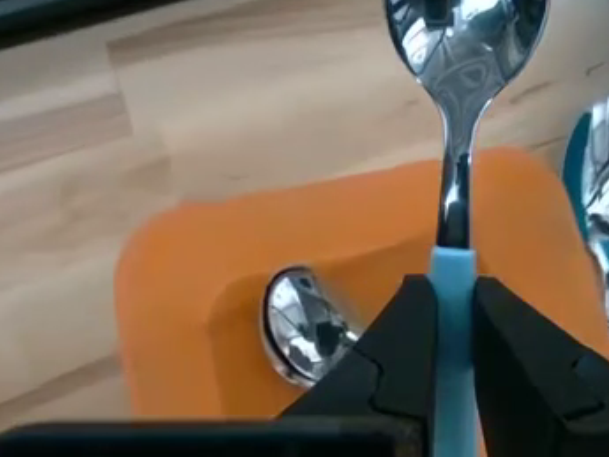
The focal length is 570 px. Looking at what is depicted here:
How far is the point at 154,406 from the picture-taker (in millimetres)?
213

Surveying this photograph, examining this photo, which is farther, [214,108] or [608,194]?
[214,108]

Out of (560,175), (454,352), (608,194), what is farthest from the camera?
(560,175)

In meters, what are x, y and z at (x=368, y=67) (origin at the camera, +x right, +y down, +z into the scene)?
(0.028, -0.069, 0.242)

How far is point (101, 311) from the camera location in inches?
8.76

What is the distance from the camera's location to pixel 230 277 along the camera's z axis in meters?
0.223

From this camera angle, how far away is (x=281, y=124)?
23.8cm

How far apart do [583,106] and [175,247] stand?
0.596 ft

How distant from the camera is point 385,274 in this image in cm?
22.0

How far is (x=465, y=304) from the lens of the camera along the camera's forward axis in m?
0.095

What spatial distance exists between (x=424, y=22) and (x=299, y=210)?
13.4 cm

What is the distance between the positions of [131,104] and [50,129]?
0.104 ft

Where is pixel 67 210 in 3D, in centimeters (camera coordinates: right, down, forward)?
(-8.8, -0.7, 23.2)

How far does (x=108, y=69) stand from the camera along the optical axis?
24.6 centimetres

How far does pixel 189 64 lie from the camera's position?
24.6 cm

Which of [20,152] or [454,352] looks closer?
[454,352]

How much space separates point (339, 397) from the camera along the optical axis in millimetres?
63

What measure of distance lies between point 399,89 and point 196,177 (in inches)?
3.58

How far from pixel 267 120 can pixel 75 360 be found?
0.113m

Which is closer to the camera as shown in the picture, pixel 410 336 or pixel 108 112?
pixel 410 336

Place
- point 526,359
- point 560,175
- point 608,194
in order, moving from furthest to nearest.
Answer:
point 560,175, point 608,194, point 526,359

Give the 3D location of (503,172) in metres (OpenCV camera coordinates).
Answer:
(0.061, -0.017, 0.167)

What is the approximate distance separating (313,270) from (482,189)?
0.075 metres
